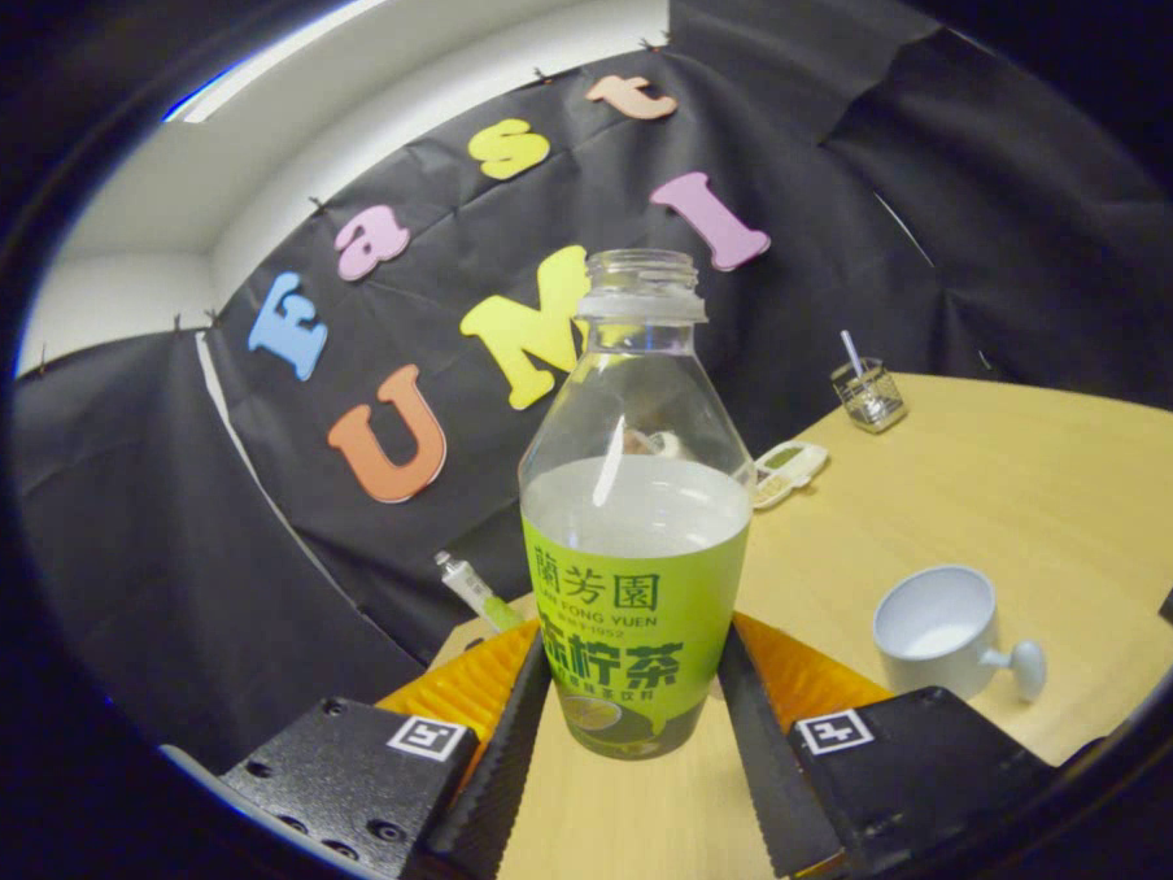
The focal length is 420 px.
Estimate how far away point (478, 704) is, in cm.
8.3
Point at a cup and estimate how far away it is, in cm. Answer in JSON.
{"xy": [868, 393], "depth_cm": 62.0}
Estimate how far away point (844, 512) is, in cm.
49.5
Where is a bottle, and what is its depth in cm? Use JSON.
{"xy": [639, 474], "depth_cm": 9.3}
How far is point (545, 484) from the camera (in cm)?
9.8
